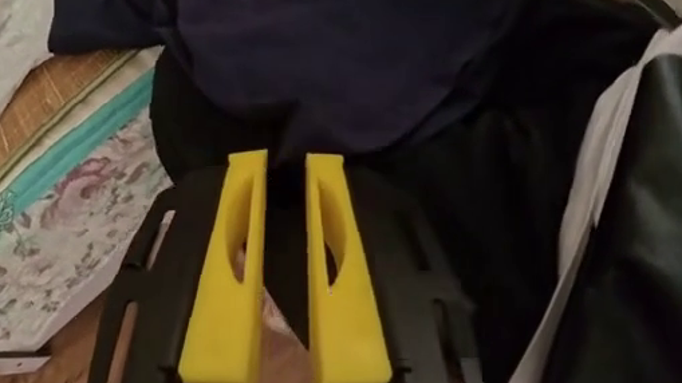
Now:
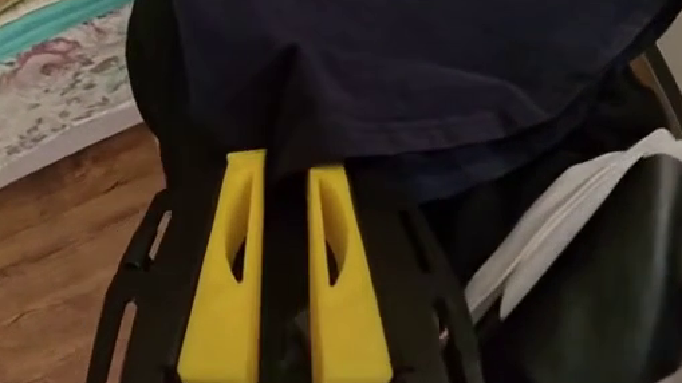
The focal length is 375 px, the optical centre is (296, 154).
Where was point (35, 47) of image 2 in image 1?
[69, 174]
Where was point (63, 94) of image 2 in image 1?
[107, 213]
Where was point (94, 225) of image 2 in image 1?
hidden
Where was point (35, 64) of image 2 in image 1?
[74, 191]
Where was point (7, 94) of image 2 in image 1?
[54, 227]
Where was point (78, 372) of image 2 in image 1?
out of view
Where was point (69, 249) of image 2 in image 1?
hidden
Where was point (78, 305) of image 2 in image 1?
out of view
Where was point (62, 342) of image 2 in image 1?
out of view
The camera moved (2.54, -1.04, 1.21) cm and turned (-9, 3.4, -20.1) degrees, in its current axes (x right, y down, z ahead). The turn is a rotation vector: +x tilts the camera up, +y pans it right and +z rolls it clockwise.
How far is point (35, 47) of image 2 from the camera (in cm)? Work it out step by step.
Match in image 1: (69, 174)
Lens distortion: too large to triangulate
Depth by eye ≈ 34.5 cm
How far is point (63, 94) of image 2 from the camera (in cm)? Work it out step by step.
Match in image 1: (107, 213)
Lens distortion: too large to triangulate
Depth by eye ≈ 44.0 cm
